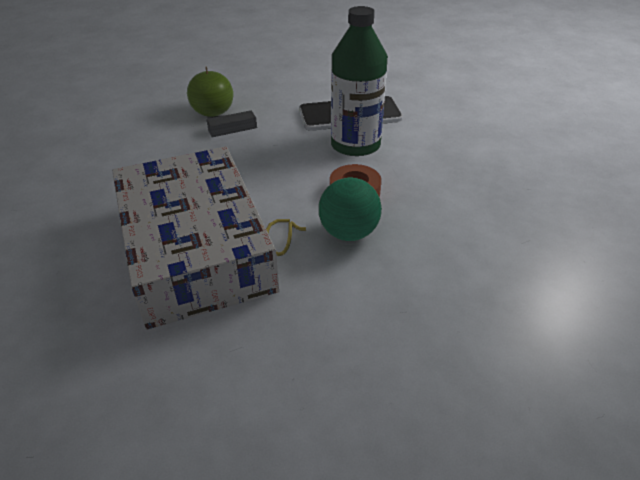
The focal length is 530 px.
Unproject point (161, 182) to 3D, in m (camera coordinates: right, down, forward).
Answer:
(-0.166, -0.060, 0.558)

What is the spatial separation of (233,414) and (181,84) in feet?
1.98

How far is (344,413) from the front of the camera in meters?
0.42

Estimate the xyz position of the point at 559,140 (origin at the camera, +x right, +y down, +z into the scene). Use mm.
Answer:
(325, -135, 723)

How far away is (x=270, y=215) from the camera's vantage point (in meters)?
0.61

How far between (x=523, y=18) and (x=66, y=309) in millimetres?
998

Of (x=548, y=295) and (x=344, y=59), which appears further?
(x=344, y=59)

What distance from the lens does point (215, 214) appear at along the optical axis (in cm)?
51.8

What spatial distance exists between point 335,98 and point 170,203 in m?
0.25

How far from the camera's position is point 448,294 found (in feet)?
1.69

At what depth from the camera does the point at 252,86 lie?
85.0cm

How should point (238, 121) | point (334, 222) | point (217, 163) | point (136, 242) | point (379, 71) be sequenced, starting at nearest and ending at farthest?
1. point (136, 242)
2. point (334, 222)
3. point (217, 163)
4. point (379, 71)
5. point (238, 121)

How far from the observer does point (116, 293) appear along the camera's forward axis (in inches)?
20.44

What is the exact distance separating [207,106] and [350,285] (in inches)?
14.54

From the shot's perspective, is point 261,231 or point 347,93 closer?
point 261,231

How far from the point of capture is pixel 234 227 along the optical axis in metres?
0.50

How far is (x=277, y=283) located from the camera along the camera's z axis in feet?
1.67
